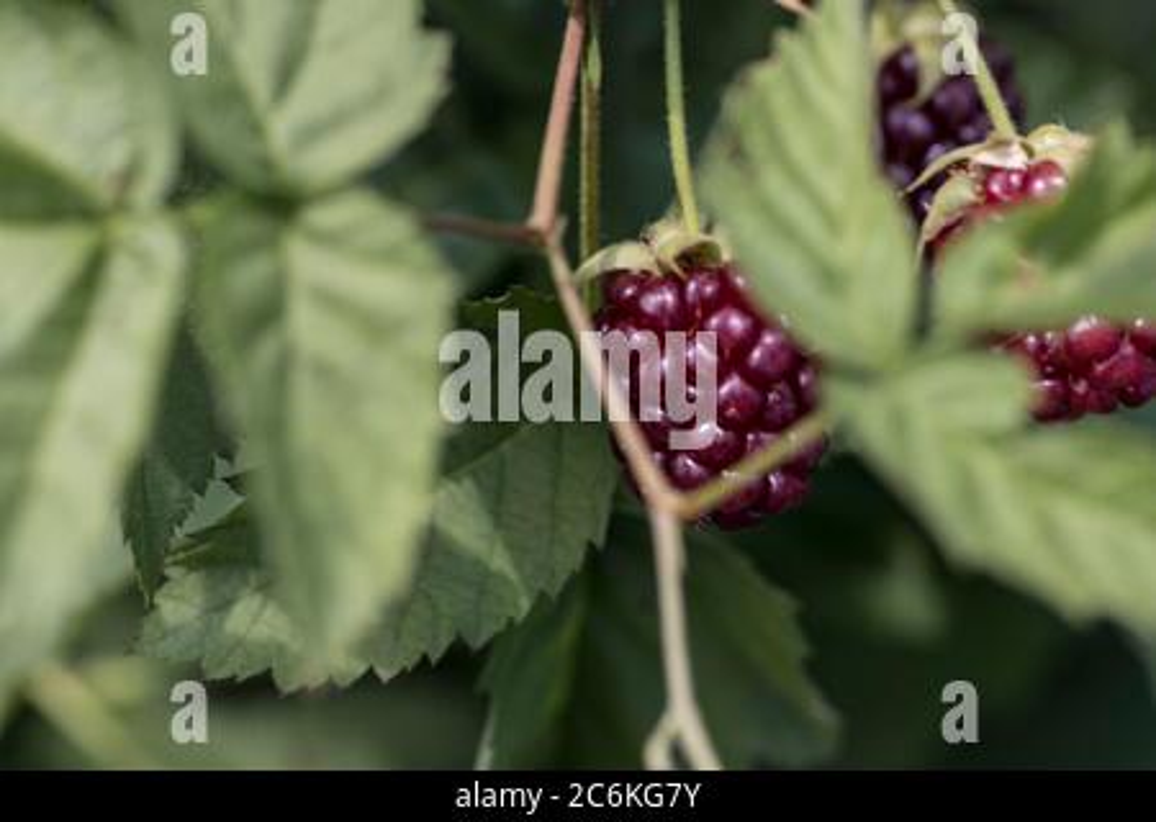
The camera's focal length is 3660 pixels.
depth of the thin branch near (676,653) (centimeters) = 29.5
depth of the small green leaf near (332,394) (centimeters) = 28.1
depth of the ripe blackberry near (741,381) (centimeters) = 34.8
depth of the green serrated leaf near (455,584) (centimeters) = 36.0
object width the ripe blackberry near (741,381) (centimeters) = 1.6
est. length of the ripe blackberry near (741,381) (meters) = 0.026
